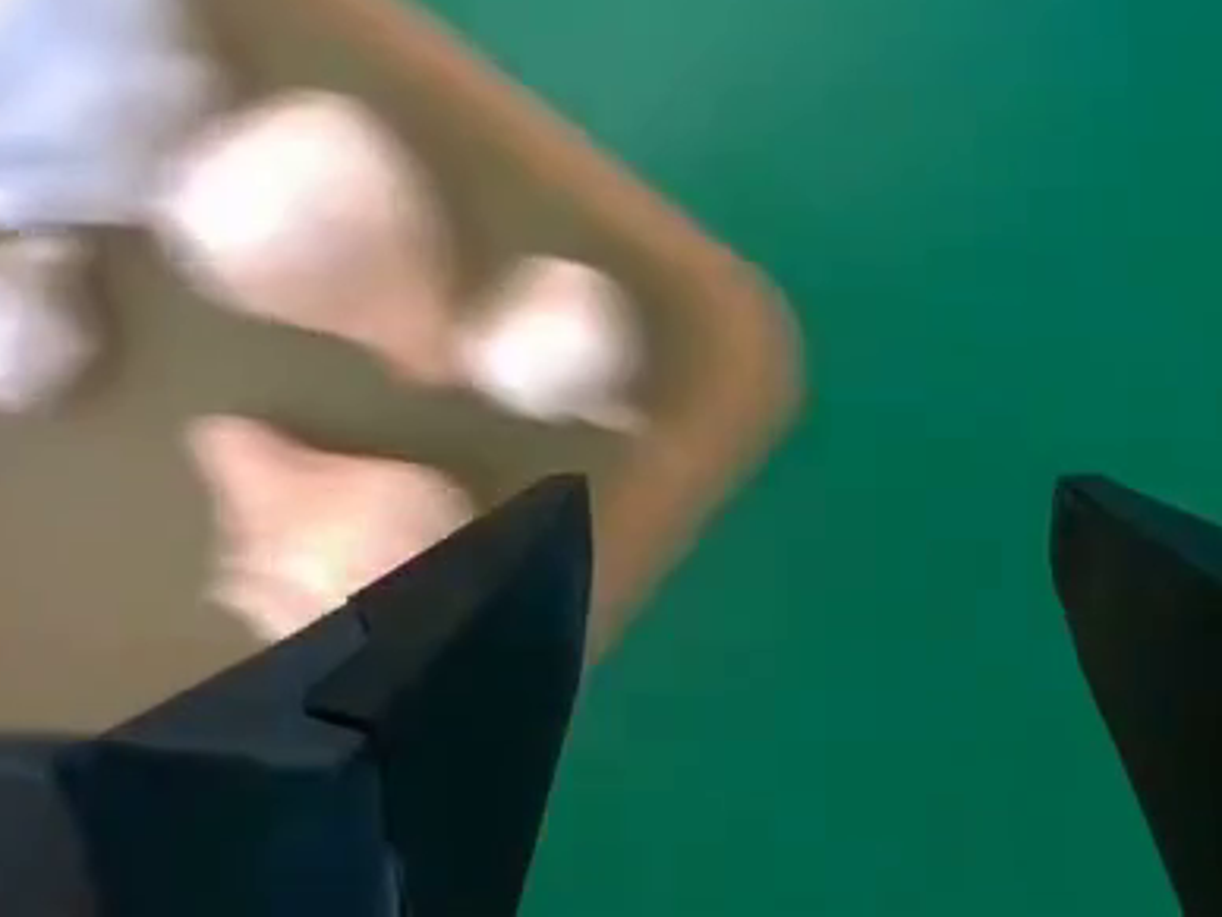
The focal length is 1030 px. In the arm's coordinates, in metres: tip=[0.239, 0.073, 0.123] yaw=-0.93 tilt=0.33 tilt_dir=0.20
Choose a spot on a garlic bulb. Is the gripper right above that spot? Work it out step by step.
Garlic bulb: pixel (7, 70)
Going straight down, the gripper lands at: (698, 414)
Error right in the image ≈ -0.119 m
Error up in the image ≈ 0.063 m
Image right, in the arm's axes = (cos(yaw), sin(yaw)) = (cos(-0.93), sin(-0.93)) = (0.598, -0.802)
Image up, in the arm's axes = (-sin(yaw), cos(yaw)) = (0.802, 0.598)
Move = error right × image right + error up × image up = -0.119 × (0.598, -0.802) + 0.063 × (0.802, 0.598) = (-0.021, 0.133) m
New position = tip + move = (0.239, 0.073) + (-0.021, 0.133) = (0.218, 0.206) m
Length of the move = √((-0.021)² + 0.133²) = 0.135 m
Lined up (within 0.02 m)? 0.135 ≥ 0.02, so no
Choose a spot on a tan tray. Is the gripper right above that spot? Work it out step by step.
Tan tray: pixel (36, 622)
Going straight down, the gripper lands at: (698, 414)
Error right in the image ≈ -0.146 m
Error up in the image ≈ -0.043 m
Image right, in the arm's axes = (cos(yaw), sin(yaw)) = (cos(-0.93), sin(-0.93)) = (0.598, -0.802)
Image up, in the arm's axes = (-sin(yaw), cos(yaw)) = (0.802, 0.598)
Move = error right × image right + error up × image up = -0.146 × (0.598, -0.802) + (-0.043) × (0.802, 0.598) = (-0.122, 0.091) m
New position = tip + move = (0.239, 0.073) + (-0.122, 0.091) = (0.117, 0.164) m
Length of the move = √((-0.122)² + 0.091²) = 0.152 m
Lined up (within 0.02 m)? 0.152 ≥ 0.02, so no
